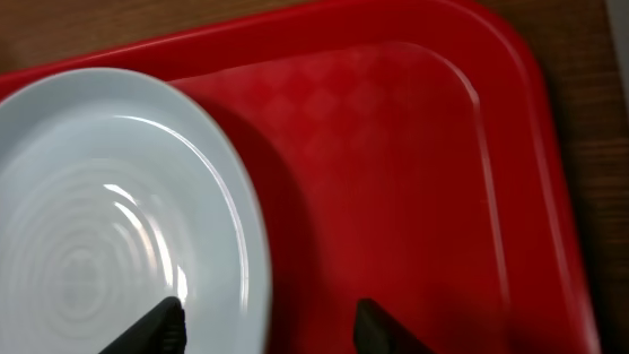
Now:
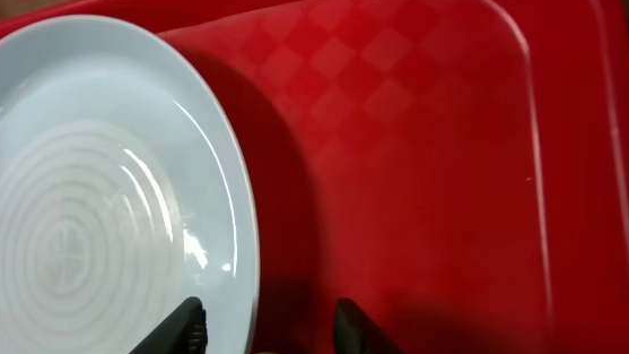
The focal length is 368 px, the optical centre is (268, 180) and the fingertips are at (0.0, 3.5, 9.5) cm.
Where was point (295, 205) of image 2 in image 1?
[295, 229]
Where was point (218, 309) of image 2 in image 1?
[227, 320]
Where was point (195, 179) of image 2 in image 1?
[207, 209]
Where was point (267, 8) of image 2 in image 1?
[263, 62]
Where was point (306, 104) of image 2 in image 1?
[300, 143]
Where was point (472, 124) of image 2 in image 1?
[437, 158]
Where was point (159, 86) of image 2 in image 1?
[172, 128]
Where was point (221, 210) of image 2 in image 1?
[228, 235]
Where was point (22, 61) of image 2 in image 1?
[41, 108]
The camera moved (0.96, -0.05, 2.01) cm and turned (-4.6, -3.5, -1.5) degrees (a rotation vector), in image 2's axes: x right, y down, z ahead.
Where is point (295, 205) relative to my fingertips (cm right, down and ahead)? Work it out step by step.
In image 1: (295, 229)
Lens distortion: small
Corrected for the turn = (295, 229) rotated by (4.6, 3.5, 1.5) degrees = (317, 200)
Disparity in x = 317 - 295 = 22 px
Pixels from centre = 317 - 268 = 49 px
Depth = (focal length * move right - pixels from centre * move ahead) / disparity = (368 * 0.96 - 49 * 2.01) / 22 = (353.28 - 98.49) / 22 = 254.79 / 22 = 11.6 cm
Right of the camera = (x - centre x) * depth / focal length = (295 - 268) * 11.6 / 368 = 0.9 cm
Down from the camera = (y - centre y) * depth / focal length = (205 - 180) * 11.6 / 368 = 0.8 cm
From the fingertips = (right, down, depth) - fingertips = (0.9, 0.8, 11.6) - (0.0, 3.5, 9.5) = (0.9, -2.7, 2.1) cm
Between the fingers? no
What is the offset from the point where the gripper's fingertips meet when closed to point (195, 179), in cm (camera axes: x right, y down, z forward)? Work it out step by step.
In image 1: (207, 209)
Lens distortion: small
Corrected for the turn = (207, 209) rotated by (4.6, 3.5, 1.5) degrees = (230, 178)
Disparity in x = 230 - 195 = 35 px
Pixels from centre = 230 - 268 = -38 px
Depth = (focal length * move right - pixels from centre * move ahead) / disparity = (368 * 0.96 - (-38) * 2.01) / 35 = (353.28 - (-76.38)) / 35 = 429.66 / 35 = 12.3 cm
Right of the camera = (x - centre x) * depth / focal length = (195 - 268) * 12.3 / 368 = -2.4 cm
Down from the camera = (y - centre y) * depth / focal length = (179 - 180) * 12.3 / 368 = 0.0 cm
From the fingertips = (right, down, depth) - fingertips = (-2.4, 0.0, 12.3) - (0.0, 3.5, 9.5) = (-2.4, -3.5, 2.8) cm
Between the fingers? no
